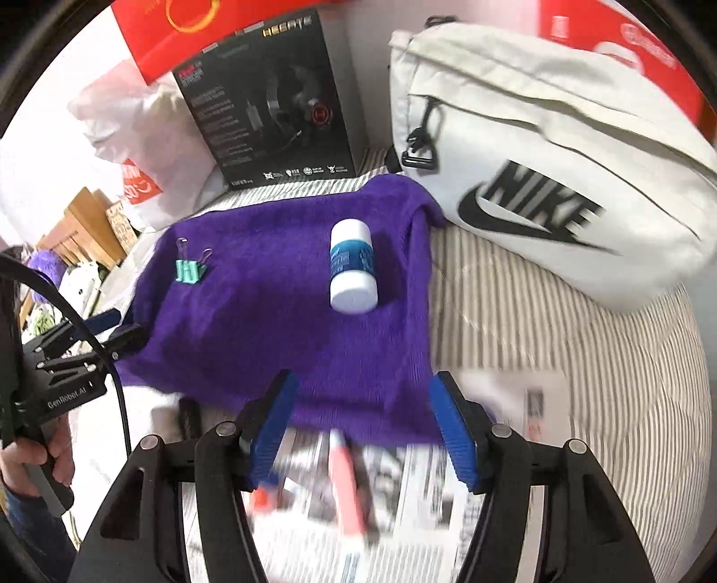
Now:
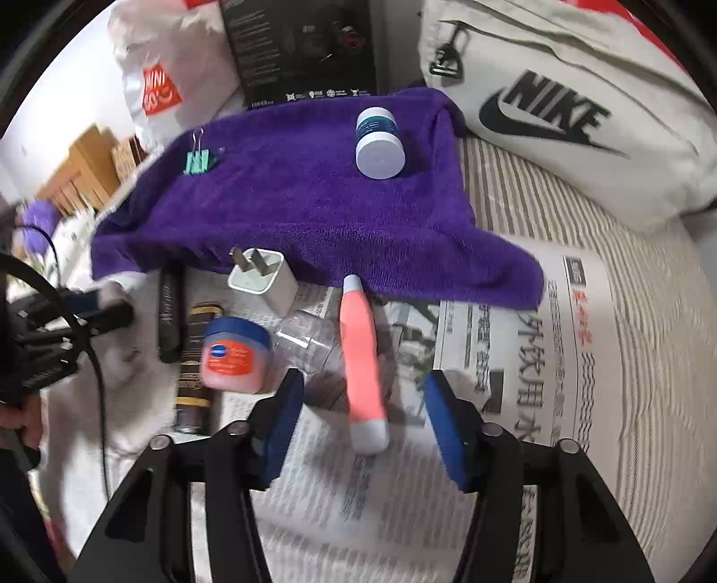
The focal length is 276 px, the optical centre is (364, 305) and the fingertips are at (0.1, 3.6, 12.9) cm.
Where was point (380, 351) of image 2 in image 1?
[360, 486]
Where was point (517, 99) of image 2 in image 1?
[497, 195]
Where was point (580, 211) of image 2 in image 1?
[560, 310]
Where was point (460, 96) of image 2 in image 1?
[436, 187]
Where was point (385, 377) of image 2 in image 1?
[364, 505]
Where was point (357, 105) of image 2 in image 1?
[331, 206]
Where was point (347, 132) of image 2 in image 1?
[324, 236]
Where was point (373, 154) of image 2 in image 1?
[347, 295]
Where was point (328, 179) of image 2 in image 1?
[309, 308]
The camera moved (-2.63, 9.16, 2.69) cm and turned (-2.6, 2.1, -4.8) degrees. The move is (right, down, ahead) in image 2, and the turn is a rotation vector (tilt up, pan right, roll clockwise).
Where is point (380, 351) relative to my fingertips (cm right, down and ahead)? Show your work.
In image 1: (360, 486)
Lens distortion: too large to triangulate
Depth ≈ 13.5 cm
Right of the camera = (x - centre x) * depth / focal length = (380 - 364) * 13.5 / 276 = 0.8 cm
Down from the camera = (y - centre y) * depth / focal length = (351 - 305) * 13.5 / 276 = 2.2 cm
From the fingertips = (right, down, depth) - fingertips = (0.8, 2.2, 13.5) - (0.1, 3.6, 12.9) = (0.7, -1.4, 0.6) cm
Between the fingers? maybe
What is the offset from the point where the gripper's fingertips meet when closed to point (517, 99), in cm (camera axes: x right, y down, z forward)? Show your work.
In image 1: (497, 195)
Lens distortion: too large to triangulate
Depth ≈ 16.1 cm
Right of the camera ≈ 13.2 cm
Down from the camera ≈ -17.9 cm
From the fingertips = (right, down, depth) - fingertips = (13.2, -17.9, 16.1) - (0.1, 3.6, 12.9) = (13.1, -21.5, 3.2) cm
Between the fingers? no
